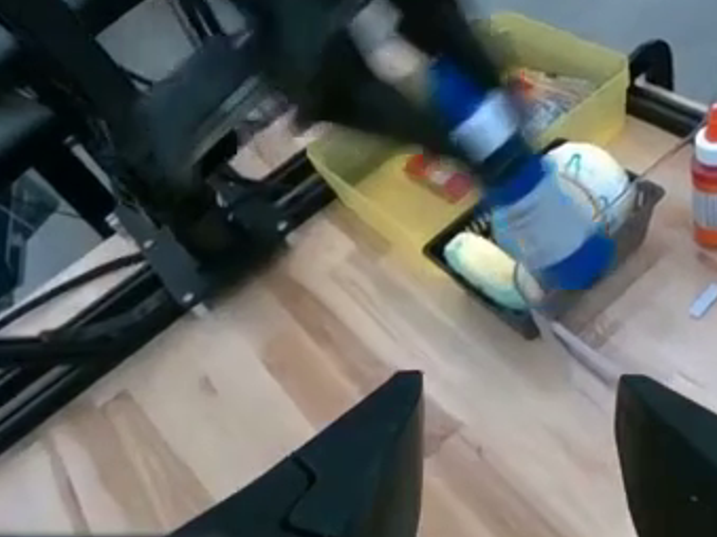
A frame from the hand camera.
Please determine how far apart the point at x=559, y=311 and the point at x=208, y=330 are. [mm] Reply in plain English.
approx 323 millimeters
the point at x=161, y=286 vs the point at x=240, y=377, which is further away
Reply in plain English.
the point at x=161, y=286
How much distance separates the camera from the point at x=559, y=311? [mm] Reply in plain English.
Roughly 509 millimeters.
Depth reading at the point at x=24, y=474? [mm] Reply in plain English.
Its depth is about 624 millimeters.
